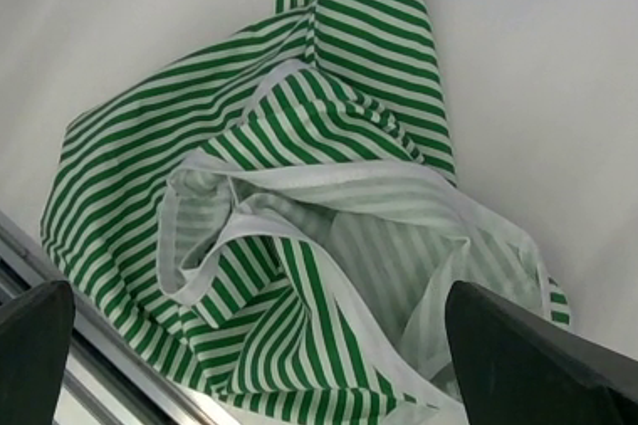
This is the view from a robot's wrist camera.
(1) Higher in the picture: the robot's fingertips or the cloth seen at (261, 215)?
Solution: The cloth seen at (261, 215).
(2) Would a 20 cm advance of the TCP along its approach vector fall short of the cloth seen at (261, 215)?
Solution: No.
